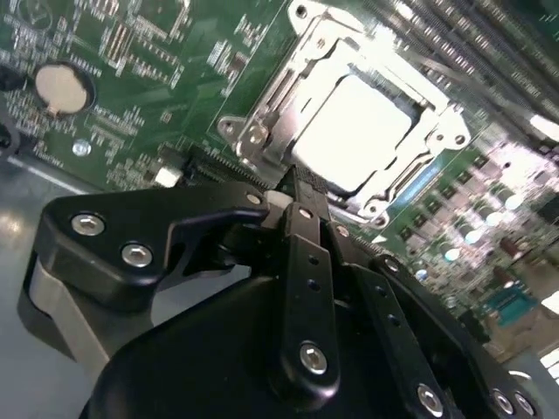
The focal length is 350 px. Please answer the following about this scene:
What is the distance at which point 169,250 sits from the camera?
78mm

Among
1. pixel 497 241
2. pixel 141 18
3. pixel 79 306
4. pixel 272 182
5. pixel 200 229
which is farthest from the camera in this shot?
pixel 497 241

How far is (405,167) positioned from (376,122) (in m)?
0.03

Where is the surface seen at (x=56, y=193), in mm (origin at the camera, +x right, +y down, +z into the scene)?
(-104, -6, 161)

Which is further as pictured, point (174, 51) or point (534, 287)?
point (534, 287)

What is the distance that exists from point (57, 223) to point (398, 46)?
0.458 ft

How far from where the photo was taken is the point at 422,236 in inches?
7.55

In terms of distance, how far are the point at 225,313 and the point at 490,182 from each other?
0.542 feet

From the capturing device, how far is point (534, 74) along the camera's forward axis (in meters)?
0.15

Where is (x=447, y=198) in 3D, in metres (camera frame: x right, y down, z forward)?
(0.088, -0.004, 0.178)

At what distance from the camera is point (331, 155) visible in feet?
0.53

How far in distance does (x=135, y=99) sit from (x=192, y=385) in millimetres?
134

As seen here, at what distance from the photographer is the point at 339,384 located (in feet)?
0.20

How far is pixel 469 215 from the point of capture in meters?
0.19

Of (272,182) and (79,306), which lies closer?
(79,306)

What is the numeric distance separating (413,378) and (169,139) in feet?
0.46

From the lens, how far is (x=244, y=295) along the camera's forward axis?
0.08m

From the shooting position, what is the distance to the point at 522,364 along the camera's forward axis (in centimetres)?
20.4

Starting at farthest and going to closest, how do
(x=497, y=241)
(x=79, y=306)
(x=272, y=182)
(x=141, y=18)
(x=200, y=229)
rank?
(x=497, y=241) > (x=272, y=182) > (x=141, y=18) > (x=200, y=229) > (x=79, y=306)

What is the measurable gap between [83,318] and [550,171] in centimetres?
21.5

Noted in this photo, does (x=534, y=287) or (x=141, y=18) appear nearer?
(x=141, y=18)

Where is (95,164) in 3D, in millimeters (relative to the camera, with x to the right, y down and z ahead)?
(-90, -21, 169)

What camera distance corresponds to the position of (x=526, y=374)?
20.0cm
